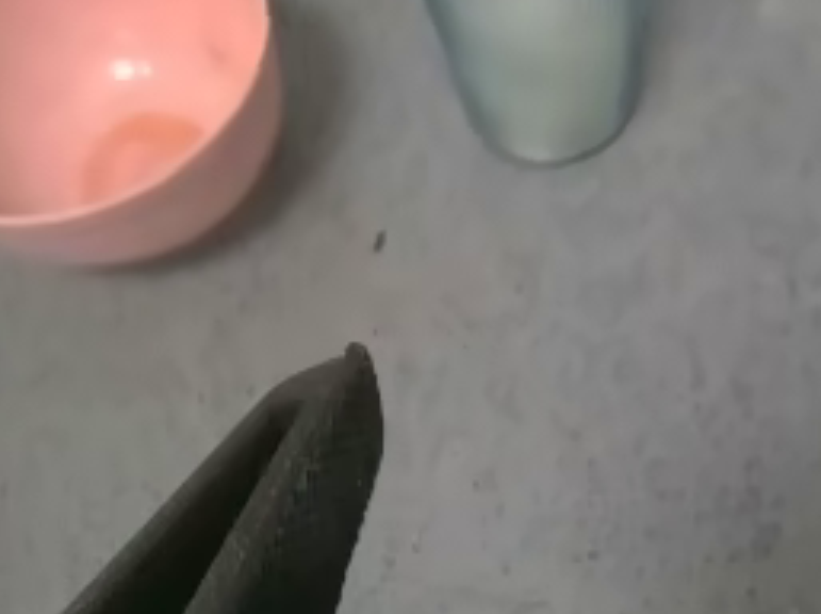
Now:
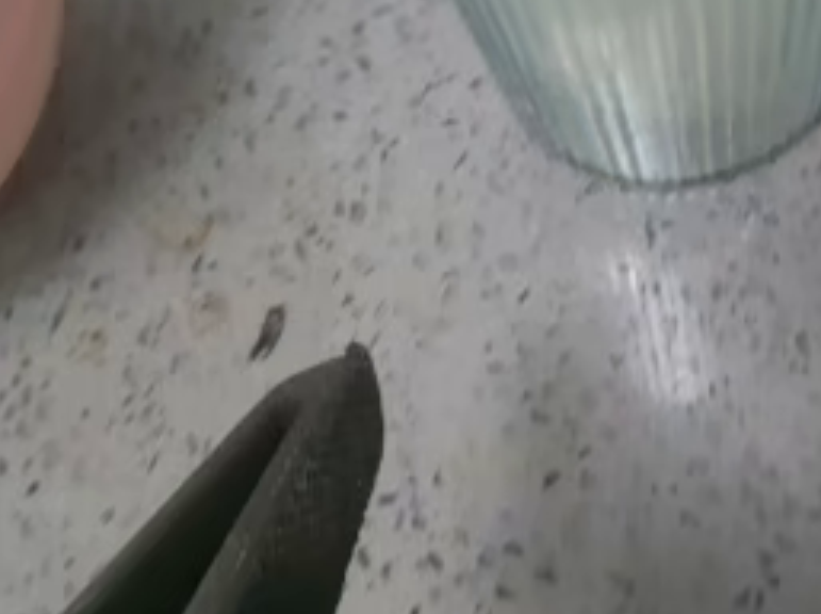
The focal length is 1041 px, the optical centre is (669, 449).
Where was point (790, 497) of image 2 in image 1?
[623, 277]
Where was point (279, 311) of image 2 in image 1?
[381, 235]
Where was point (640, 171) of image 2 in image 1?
[539, 154]
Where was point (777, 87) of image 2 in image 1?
[594, 108]
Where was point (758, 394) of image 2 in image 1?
[604, 240]
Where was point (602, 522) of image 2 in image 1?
[543, 298]
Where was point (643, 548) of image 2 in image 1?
[563, 305]
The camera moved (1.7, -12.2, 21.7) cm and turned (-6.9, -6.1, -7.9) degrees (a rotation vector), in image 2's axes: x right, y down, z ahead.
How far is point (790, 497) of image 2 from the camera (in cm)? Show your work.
Same point in image 1: (623, 277)
Lens distortion: small
Corrected for the turn = (623, 277) rotated by (6.9, 6.1, 7.9) degrees = (768, 148)
Disparity in y = 148 - 497 = -349 px
Pixels from centre = 148 - 449 = -301 px
Depth = (focal length * move down - pixels from centre * move ahead) / disparity = (1041 * (-12.2) - (-301) * 21.7) / (-349) = (-12700.2 - (-6531.7)) / (-349) = -6168.5 / (-349) = 17.7 cm
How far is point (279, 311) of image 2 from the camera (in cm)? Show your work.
Same point in image 1: (381, 235)
Lens distortion: small
Corrected for the turn = (381, 235) rotated by (6.9, 6.1, 7.9) degrees = (530, 76)
Disparity in x = 530 - 279 = 251 px
Pixels from centre = 530 - 669 = -139 px
Depth = (focal length * move right - pixels from centre * move ahead) / disparity = (1041 * 1.7 - (-139) * 21.7) / 251 = (1769.7 - (-3016.3)) / 251 = 4786 / 251 = 19.1 cm
